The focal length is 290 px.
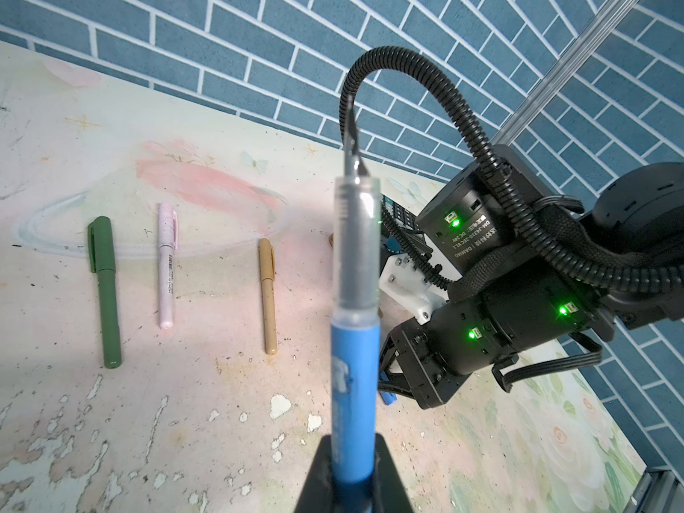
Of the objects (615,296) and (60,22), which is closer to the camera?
(615,296)

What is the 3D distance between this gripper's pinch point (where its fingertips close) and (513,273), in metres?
0.143

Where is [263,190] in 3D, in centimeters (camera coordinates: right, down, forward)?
(-11.4, -8.7, 43.0)

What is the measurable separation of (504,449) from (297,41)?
622 mm

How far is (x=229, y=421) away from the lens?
229mm

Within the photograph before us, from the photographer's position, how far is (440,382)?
20.5 cm

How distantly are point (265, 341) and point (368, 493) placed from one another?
0.231 metres

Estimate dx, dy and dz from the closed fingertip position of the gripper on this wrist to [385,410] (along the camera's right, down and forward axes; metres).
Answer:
(0.046, 0.098, 0.210)

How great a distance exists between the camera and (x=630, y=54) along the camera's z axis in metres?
0.591

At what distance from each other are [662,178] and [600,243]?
3.6 cm

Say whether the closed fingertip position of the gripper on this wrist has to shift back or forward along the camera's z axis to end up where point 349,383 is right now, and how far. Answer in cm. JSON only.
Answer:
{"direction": "back", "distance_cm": 2.6}

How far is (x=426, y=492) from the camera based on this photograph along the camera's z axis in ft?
0.869

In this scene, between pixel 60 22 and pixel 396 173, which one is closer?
pixel 60 22

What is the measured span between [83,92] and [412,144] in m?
0.591

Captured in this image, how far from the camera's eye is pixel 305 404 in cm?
26.5

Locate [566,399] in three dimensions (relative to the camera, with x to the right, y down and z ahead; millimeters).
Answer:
(395, 234, 476)

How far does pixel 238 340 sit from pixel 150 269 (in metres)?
0.104

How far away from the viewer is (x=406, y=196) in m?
0.653

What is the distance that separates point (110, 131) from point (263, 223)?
0.655ft

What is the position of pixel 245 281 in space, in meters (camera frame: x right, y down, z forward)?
(-0.106, 0.028, 0.319)

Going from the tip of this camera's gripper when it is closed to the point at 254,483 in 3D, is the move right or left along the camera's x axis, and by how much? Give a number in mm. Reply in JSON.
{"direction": "left", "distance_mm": 69}

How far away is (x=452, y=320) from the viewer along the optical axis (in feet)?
0.666

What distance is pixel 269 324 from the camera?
0.959 ft

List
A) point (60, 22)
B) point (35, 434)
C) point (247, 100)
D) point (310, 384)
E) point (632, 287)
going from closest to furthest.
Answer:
point (632, 287) < point (35, 434) < point (310, 384) < point (60, 22) < point (247, 100)

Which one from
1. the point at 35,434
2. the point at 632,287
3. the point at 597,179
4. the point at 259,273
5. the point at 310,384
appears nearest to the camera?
the point at 632,287

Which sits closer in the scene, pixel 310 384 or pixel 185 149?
pixel 310 384

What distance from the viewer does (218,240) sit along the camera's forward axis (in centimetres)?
33.7
